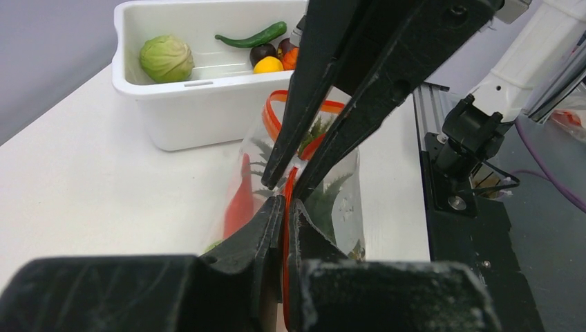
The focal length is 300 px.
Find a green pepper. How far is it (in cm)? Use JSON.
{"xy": [261, 39], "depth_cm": 67.6}
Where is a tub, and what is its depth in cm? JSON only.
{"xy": [208, 117], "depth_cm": 46.6}
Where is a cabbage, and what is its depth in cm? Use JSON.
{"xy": [166, 58], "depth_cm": 56.9}
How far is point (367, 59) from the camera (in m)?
0.14
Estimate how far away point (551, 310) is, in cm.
40.1
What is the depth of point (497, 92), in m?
0.43
